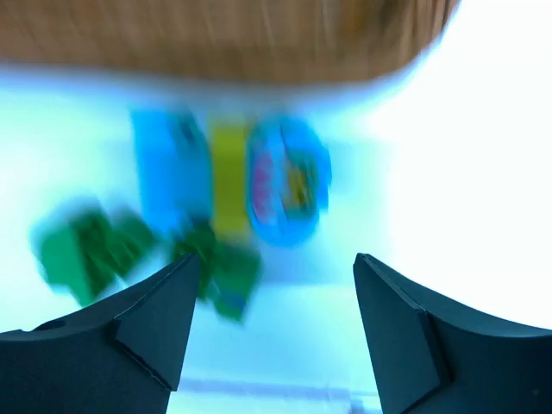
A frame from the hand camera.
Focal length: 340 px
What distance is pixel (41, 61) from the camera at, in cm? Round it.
19

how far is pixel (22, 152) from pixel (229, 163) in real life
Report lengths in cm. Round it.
15

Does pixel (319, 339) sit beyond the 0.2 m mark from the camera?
Yes

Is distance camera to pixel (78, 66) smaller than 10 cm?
No

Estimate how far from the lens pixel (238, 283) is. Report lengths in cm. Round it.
21

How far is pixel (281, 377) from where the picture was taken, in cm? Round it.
27

